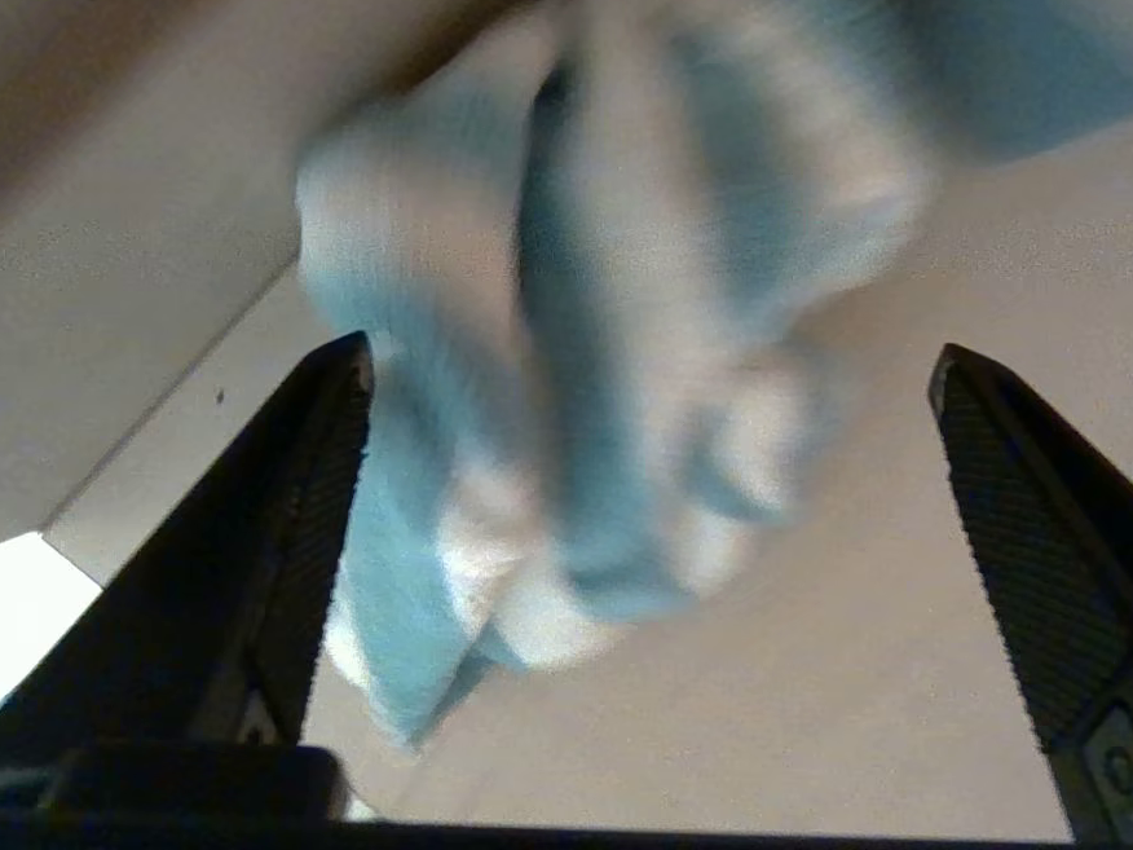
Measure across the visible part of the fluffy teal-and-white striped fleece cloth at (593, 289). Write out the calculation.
Real span ~ 15.8 cm
Opposite edges: (438, 74), (764, 527)
Apparent span = sqrt((764 - 438)**2 + (527 - 74)**2) = 558 px
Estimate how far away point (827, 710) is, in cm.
31.0
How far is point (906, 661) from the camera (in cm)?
31.4
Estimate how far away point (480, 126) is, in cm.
19.8
